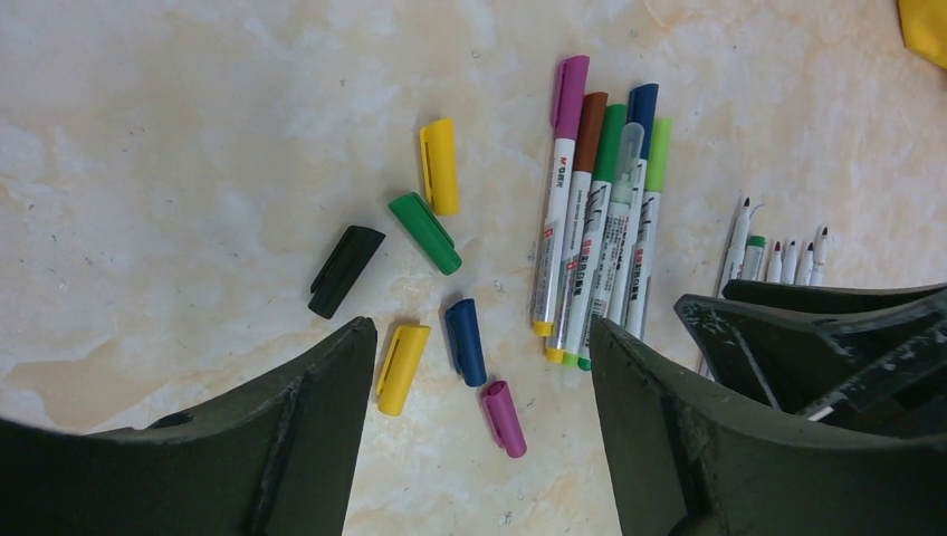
[INFO] TCP lateral offset to the pen located at (x=573, y=67) (meters; use signs: + is right): 0.045
[INFO] lateral correction for the yellow cap located at (x=409, y=340) (meters; count right as positive): -0.032
[INFO] the magenta cap located at (x=495, y=396) left/right from fingers (meters; count right as positive): 0.007
